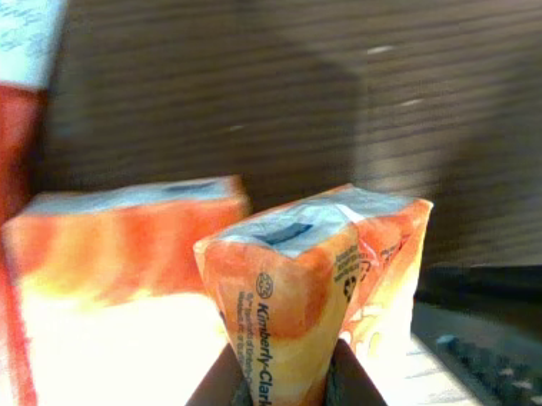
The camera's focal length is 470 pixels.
Depth reading at the spot at pixel (86, 113) (centimeters)?
12.1

Can you tell if the spot at pixel (90, 333) is closer to the camera than the spot at pixel (229, 162)? Answer yes or no.
Yes.

Is the spot at pixel (59, 245) more in the foreground than the spot at pixel (269, 95)? Answer yes or no.
Yes.

What's the distance from my viewpoint to the spot at pixel (522, 180) (centimeters)?
14.4

Let me know the depth of the spot at pixel (46, 175). Use centimeters.
12.4

What's the spatial distance between the spot at pixel (90, 333) and the spot at pixel (522, 180) (centimeters)?
13.1

